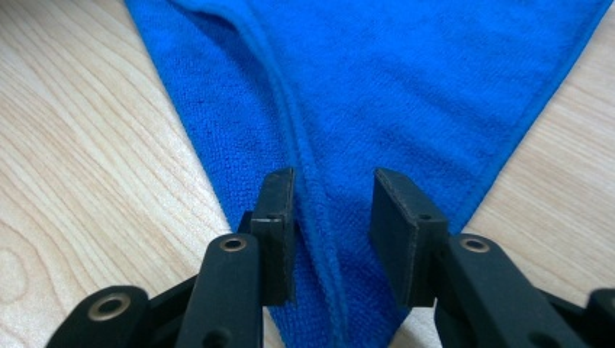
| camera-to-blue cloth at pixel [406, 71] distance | 15.4cm |
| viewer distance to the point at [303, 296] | 8.8cm |
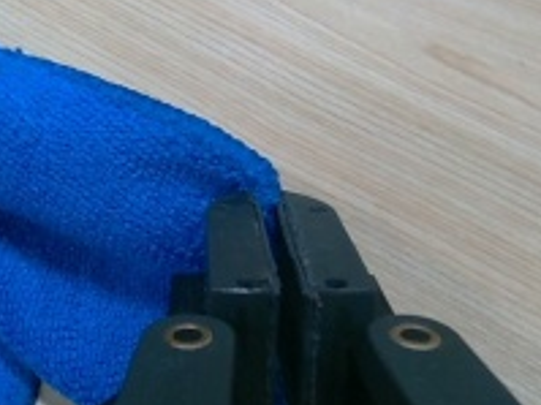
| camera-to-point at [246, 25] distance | 20.0cm |
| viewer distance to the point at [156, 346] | 6.7cm |
